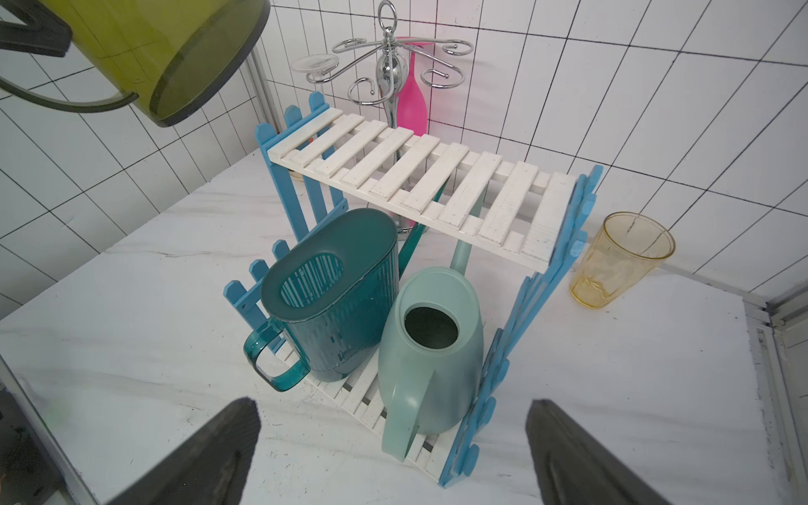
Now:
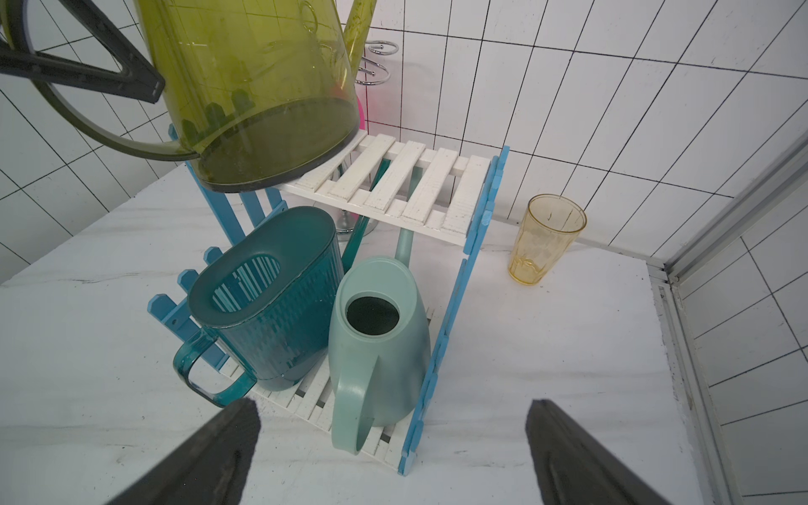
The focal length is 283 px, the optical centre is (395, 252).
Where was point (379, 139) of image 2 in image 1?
[453, 147]
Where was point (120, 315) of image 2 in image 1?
[195, 289]
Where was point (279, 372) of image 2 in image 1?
[330, 364]
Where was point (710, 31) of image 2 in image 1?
out of view
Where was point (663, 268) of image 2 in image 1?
[765, 307]
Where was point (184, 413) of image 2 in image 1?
[243, 387]
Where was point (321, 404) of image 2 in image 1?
[366, 401]
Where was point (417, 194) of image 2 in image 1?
[494, 212]
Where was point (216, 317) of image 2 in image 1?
[283, 310]
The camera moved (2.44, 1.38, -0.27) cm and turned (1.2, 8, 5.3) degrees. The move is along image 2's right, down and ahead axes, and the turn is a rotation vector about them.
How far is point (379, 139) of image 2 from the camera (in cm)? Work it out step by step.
Match in image 1: (453, 147)
Lens distortion: small
With the camera's turn undone = (453, 147) rotated by (-1.2, -8, -5.3) degrees = (403, 152)
Parallax in x = 403 - 379 = 24 px
Pixels from centre = 403 - 395 = 8 px
Depth = (focal length * move right - pixels from centre * move ahead) / parallax = (283 * 2.44 - 8 * (-0.27)) / 24 = (690.52 - (-2.16)) / 24 = 692.68 / 24 = 28.9 cm
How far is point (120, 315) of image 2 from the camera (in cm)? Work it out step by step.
Match in image 1: (195, 289)
Lens distortion: small
With the camera's turn undone = (195, 289) rotated by (-1.2, -8, -5.3) degrees = (133, 322)
Parallax in x = 133 - 120 = 13 px
Pixels from centre = 133 - 395 = -262 px
Depth = (focal length * move right - pixels from centre * move ahead) / parallax = (283 * 2.44 - (-262) * (-0.27)) / 13 = (690.52 - 70.74) / 13 = 619.78 / 13 = 47.7 cm
